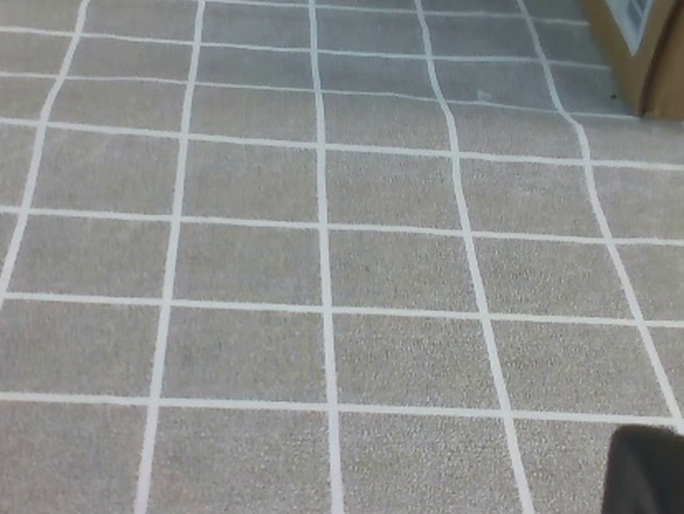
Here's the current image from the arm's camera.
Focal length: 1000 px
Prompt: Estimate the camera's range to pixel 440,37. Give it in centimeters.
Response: about 44.2 cm

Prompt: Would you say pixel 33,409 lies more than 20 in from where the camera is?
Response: nope

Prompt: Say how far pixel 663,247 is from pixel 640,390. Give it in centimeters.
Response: about 6.9 cm

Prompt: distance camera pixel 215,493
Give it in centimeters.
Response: about 25.2 cm

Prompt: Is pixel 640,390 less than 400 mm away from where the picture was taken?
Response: yep

